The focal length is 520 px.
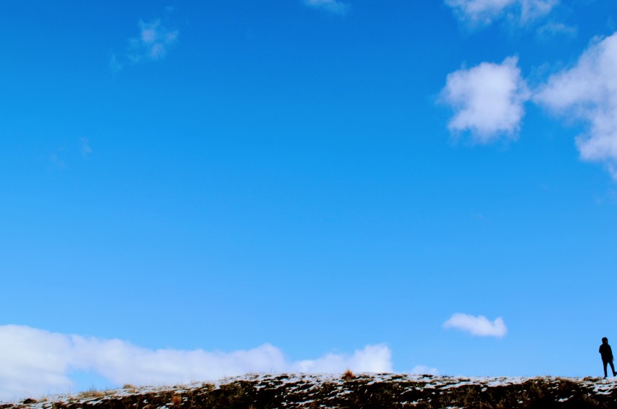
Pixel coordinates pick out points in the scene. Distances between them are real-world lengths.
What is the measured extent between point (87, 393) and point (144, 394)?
3.43 metres

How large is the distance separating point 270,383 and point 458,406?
8.83m

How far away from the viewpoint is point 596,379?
64.4 feet

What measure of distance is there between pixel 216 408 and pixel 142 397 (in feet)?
12.6

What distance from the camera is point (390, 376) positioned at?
75.7ft

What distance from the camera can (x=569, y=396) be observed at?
17644 millimetres

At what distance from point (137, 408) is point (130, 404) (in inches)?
27.0

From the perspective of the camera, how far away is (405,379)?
2234 cm

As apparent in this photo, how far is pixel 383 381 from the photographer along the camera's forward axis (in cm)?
2207

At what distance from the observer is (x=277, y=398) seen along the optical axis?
2129cm

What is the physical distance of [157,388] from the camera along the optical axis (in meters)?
24.2

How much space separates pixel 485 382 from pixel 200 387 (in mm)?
12236

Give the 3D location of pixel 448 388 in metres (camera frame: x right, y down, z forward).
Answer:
(5.51, 7.25, 20.18)

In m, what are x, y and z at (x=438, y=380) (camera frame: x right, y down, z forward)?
(5.54, 7.49, 21.90)

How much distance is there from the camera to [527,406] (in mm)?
17394

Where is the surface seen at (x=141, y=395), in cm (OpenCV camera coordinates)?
(-709, 821, 2286)

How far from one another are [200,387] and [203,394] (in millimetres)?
1295

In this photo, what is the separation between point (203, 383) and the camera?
80.6 ft
